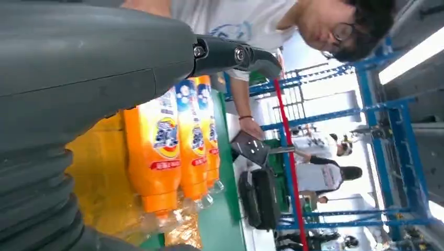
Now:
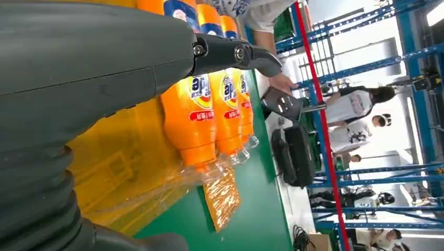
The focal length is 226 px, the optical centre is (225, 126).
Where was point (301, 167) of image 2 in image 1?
[266, 211]
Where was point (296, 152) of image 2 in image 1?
[262, 195]
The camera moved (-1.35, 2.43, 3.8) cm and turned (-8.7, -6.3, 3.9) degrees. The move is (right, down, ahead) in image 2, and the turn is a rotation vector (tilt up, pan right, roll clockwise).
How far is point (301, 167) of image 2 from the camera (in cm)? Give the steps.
Same point in image 1: (266, 211)
Lens distortion: small
Without the rotation = (266, 211) rotated by (8.7, 6.3, -3.9) degrees = (294, 172)
Disparity in x = 294 - 301 = -7 px, too small to triangulate
Depth by eye ~ 86.3 cm
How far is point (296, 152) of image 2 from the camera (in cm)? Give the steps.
Same point in image 1: (262, 195)
Lens distortion: small
Without the rotation = (262, 195) rotated by (8.7, 6.3, -3.9) degrees = (290, 157)
Disparity in x = 290 - 296 = -6 px, too small to triangulate
Depth by eye ~ 86.6 cm
